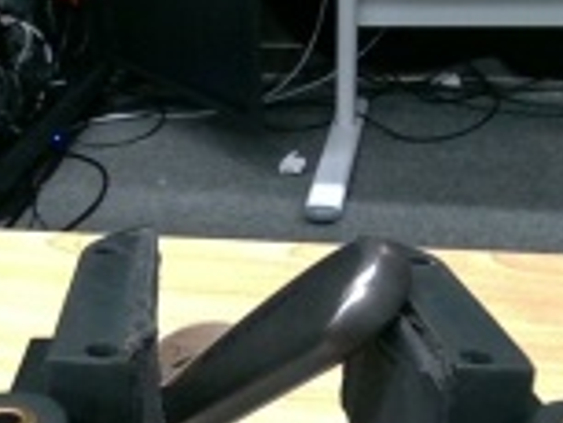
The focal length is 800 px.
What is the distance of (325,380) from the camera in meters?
0.305

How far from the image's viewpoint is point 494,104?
1.906 meters

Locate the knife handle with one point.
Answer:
[277,340]

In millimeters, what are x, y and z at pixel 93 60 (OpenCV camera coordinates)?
(-456, -362, 1920)

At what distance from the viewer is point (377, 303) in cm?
9.0

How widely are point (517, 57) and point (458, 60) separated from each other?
0.134 m

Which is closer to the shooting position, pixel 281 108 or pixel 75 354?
pixel 75 354

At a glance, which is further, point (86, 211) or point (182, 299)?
point (86, 211)

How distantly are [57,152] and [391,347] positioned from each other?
1767 mm

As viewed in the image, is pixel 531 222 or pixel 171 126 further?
pixel 171 126

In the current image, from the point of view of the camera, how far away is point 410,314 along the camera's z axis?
90mm

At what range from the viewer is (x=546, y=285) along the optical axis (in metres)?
0.349

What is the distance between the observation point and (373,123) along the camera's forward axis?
1.859 metres

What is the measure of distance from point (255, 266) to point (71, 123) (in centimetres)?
156.3

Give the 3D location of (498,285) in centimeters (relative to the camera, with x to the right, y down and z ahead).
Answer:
(9.1, 3.2, 35.0)

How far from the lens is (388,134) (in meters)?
1.811

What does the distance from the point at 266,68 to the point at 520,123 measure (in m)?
0.601

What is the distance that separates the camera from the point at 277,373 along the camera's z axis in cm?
9.3
